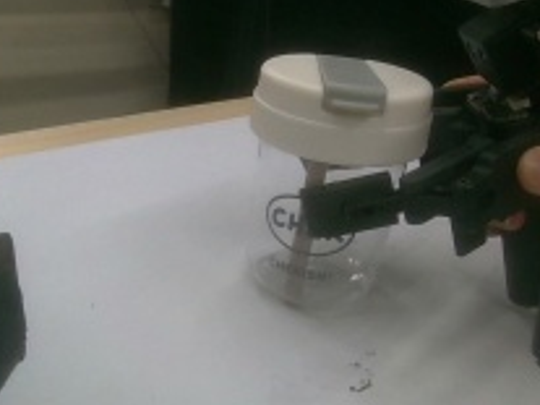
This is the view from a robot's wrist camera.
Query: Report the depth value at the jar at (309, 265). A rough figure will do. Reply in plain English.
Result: From where the picture was taken, the jar at (309, 265) is about 27 cm away.
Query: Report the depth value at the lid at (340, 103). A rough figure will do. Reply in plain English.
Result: From where the picture was taken, the lid at (340, 103) is about 23 cm away.
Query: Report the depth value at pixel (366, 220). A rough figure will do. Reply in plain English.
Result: From where the picture was taken, pixel (366, 220) is about 25 cm away.
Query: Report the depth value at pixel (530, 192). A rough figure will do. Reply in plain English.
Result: From where the picture was taken, pixel (530, 192) is about 23 cm away.
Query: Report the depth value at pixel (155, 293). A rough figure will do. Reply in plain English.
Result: From where the picture was taken, pixel (155, 293) is about 29 cm away.
